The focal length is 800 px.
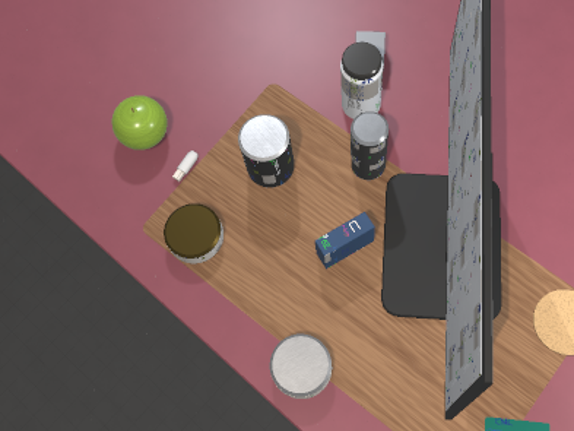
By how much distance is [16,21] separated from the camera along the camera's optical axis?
137.2 cm

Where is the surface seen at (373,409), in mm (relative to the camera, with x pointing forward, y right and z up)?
(1111, 119, -266)

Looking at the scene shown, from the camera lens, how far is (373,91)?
1.171 m

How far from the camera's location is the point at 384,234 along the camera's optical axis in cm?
118.3

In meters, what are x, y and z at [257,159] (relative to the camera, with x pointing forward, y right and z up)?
(1.133, -0.041, 0.079)

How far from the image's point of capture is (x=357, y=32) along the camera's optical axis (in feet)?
4.132

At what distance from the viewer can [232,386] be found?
1.757 m

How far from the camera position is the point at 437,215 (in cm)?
118.6

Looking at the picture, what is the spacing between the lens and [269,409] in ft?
5.689

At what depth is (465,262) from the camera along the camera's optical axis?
33.38 inches

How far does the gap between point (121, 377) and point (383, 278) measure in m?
0.840

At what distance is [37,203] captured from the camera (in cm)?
193.8

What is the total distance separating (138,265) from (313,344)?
294 mm

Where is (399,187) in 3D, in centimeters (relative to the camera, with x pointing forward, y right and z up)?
(120.5, 17.0, 4.2)
